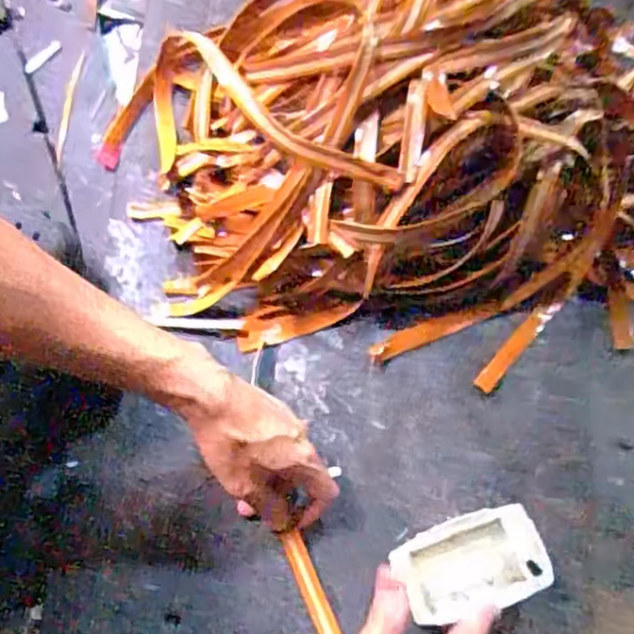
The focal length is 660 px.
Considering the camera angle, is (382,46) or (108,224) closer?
(382,46)

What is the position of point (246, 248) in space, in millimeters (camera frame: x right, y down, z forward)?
(-62, -54, 572)

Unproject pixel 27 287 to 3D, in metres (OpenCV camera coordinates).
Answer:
(-0.162, -0.016, 0.361)

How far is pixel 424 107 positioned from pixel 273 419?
0.861 ft

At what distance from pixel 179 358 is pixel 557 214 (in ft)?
1.16

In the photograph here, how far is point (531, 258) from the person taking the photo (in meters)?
0.59

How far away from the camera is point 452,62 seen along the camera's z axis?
1.796ft

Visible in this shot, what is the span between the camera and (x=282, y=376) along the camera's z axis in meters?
0.57

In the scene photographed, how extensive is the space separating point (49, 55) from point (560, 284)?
21.43 inches

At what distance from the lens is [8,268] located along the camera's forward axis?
35.6 centimetres

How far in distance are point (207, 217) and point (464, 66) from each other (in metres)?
0.23

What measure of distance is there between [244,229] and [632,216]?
359 millimetres

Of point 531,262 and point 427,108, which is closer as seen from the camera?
point 427,108

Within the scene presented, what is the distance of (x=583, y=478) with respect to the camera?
22.11 inches

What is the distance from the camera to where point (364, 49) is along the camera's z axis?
553 millimetres

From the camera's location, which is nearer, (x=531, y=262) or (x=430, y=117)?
(x=430, y=117)

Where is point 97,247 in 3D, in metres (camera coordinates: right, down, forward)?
(-0.202, -0.060, 0.602)

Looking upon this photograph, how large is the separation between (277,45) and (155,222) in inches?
7.19

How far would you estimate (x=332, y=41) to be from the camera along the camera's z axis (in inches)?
22.35

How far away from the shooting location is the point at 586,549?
536 millimetres

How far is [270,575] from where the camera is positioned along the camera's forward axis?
491 millimetres
